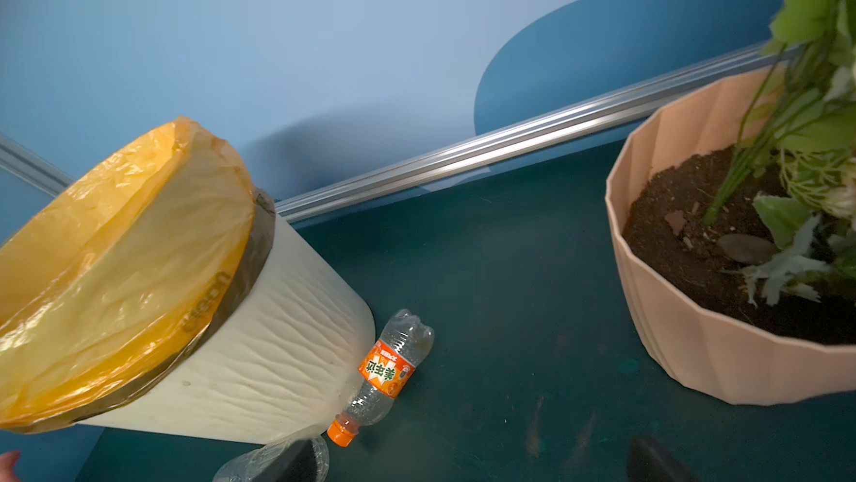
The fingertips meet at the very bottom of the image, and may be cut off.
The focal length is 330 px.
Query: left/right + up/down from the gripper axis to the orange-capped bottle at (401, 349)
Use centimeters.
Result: Shift 6.5 centimeters to the left and 16.5 centimeters down.
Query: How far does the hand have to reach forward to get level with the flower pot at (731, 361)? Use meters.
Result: Roughly 0.083 meters ahead of the tips.
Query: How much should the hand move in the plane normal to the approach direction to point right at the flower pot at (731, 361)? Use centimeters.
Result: The alignment correction needed for the flower pot at (731, 361) in the gripper's frame is 15.8 centimeters to the right and 4.4 centimeters down.
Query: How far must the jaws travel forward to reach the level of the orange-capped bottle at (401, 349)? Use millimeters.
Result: I'd say 241 millimeters.
